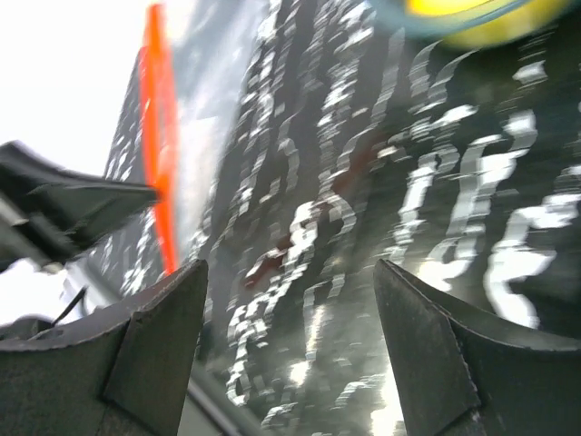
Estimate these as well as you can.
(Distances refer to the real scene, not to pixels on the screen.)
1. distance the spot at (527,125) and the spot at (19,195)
0.348 meters
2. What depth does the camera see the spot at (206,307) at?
0.398 meters
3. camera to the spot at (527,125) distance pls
0.216 meters
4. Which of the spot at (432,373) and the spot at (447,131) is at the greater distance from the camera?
The spot at (447,131)
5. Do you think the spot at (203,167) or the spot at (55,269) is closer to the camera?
The spot at (55,269)
